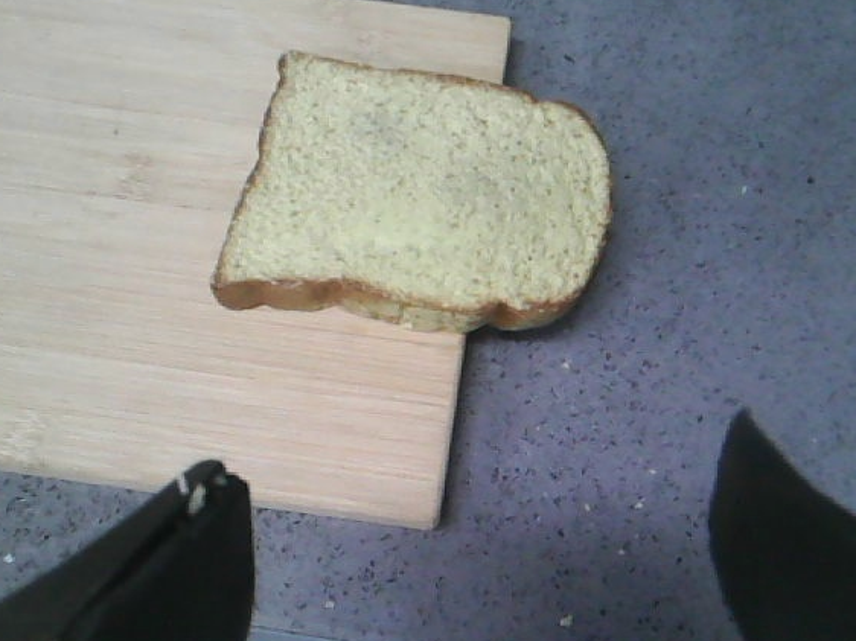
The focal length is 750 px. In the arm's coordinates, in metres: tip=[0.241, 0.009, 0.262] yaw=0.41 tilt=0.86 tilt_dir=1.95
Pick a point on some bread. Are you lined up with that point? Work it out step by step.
Bread: pixel (421, 200)
Spot straight below the gripper: (469, 620)
Offset right in the image ≈ -0.016 m
Offset up in the image ≈ 0.146 m
Image right, in the arm's axes = (cos(yaw), sin(yaw)) = (cos(0.41), sin(0.41)) = (0.917, 0.399)
Image up, in the arm's axes = (-sin(yaw), cos(yaw)) = (-0.399, 0.917)
Move = offset right × image right + offset up × image up = -0.016 × (0.917, 0.399) + 0.146 × (-0.399, 0.917) = (-0.073, 0.127) m
Target = tip + move = (0.241, 0.009) + (-0.073, 0.127) = (0.168, 0.136) m
Distance to move = √((-0.073)² + 0.127²) = 0.146 m
Lined up (within 0.02 m)? 0.146 ≥ 0.02, so no
